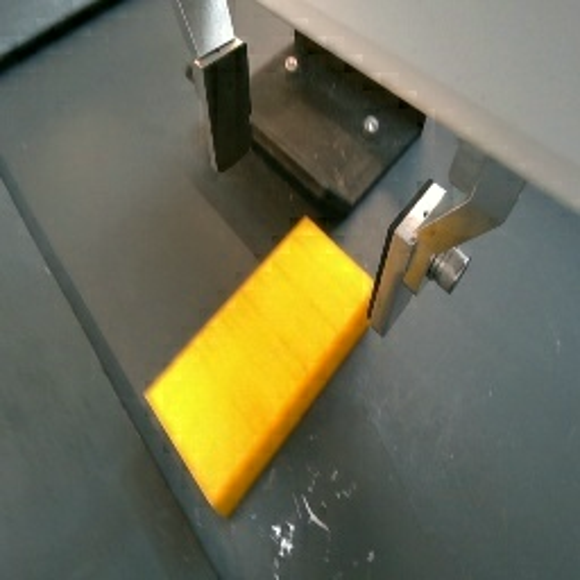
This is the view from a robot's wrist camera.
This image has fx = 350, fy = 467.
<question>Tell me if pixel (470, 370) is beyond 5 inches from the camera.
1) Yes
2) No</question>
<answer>1</answer>
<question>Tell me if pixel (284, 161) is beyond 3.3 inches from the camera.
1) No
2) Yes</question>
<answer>2</answer>
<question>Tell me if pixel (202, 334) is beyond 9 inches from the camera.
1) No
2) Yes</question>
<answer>1</answer>
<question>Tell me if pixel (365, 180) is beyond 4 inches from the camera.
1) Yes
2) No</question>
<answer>1</answer>
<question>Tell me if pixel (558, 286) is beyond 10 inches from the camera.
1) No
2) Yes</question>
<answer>1</answer>
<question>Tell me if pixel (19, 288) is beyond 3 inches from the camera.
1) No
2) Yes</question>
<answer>2</answer>
